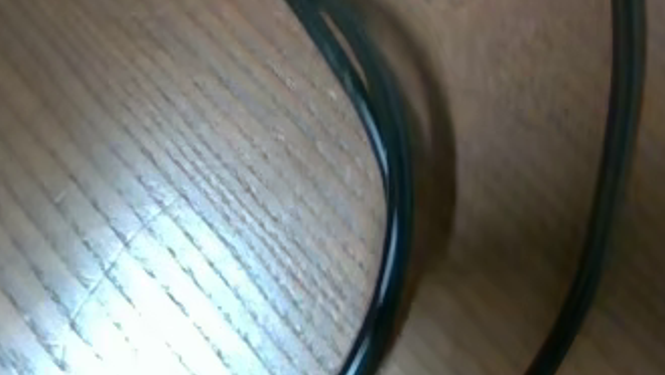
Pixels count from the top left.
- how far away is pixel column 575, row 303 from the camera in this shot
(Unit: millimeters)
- 139 millimeters
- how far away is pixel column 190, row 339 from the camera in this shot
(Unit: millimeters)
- 148 millimeters
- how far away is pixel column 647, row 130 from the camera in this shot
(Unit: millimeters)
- 138 millimeters
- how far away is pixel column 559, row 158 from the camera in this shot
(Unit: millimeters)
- 140 millimeters
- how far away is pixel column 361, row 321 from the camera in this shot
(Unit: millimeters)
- 144 millimeters
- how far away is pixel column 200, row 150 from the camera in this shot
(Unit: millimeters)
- 147 millimeters
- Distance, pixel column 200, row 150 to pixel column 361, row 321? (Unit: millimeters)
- 52 millimeters
